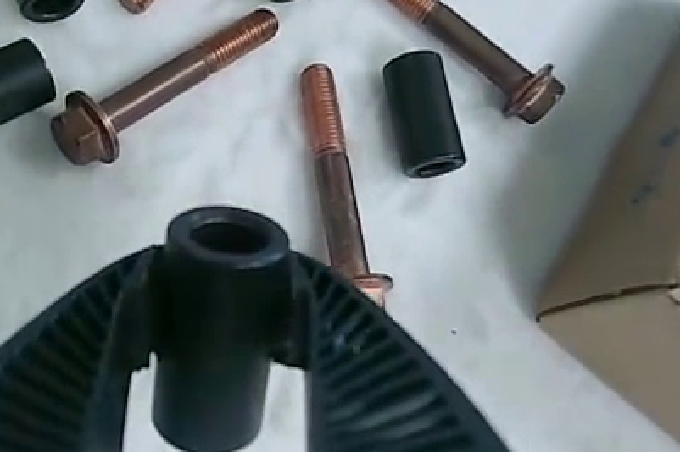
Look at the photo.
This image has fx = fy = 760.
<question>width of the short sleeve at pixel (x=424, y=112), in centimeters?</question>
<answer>~1.8 centimeters</answer>
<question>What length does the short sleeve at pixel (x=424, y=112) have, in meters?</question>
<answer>~0.037 meters</answer>
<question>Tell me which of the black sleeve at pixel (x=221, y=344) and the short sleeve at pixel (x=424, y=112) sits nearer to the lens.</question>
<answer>the black sleeve</answer>
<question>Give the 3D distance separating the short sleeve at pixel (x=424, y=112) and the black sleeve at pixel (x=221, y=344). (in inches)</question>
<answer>~4.7 inches</answer>
